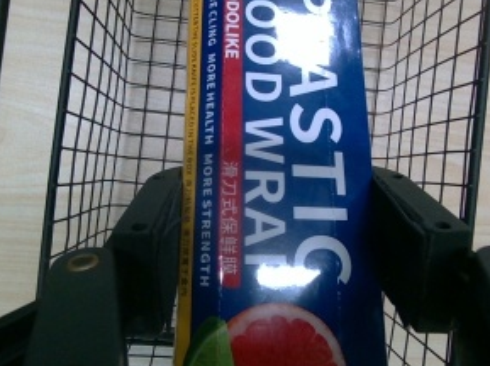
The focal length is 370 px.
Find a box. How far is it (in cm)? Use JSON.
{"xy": [280, 316], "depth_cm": 7.6}
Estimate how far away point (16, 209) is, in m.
0.197
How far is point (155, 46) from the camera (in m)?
0.201
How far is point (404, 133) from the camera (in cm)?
21.2
